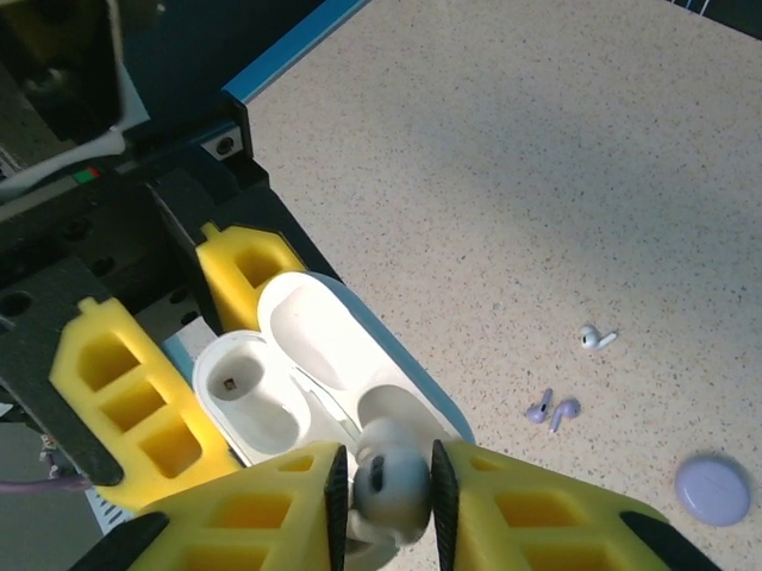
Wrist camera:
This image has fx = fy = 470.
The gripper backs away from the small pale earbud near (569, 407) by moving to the left.
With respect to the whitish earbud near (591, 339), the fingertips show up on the left side of the frame.
